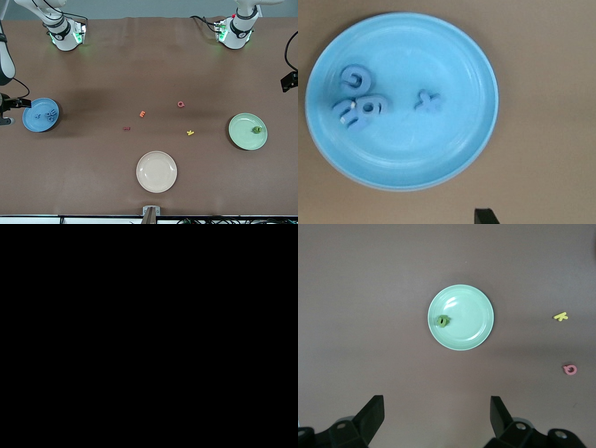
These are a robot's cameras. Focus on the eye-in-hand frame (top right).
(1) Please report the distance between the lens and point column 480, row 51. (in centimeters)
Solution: The depth is 33.7 cm.
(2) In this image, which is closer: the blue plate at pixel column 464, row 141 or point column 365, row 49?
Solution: Point column 365, row 49 is nearer the lens.
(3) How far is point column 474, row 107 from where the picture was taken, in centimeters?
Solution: 38.0 cm or so.
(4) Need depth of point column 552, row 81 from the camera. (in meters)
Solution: Point column 552, row 81 sits about 0.391 m away.
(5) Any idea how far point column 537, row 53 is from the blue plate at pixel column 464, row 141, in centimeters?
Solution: Looks like 12.1 cm.
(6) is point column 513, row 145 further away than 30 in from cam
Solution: no
